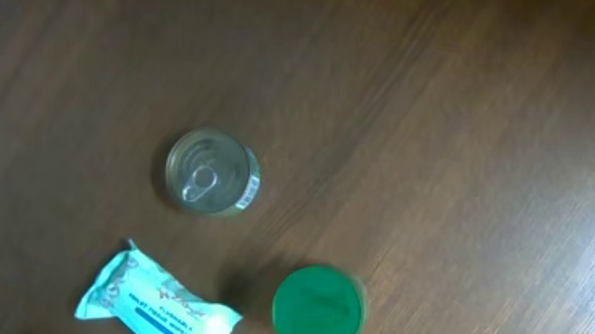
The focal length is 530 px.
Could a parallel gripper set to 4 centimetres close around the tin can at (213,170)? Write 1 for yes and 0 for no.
0
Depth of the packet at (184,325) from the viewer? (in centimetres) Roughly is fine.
The packet at (184,325) sits about 44 centimetres away.
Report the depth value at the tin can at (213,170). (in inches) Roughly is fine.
Depth: 18 inches.
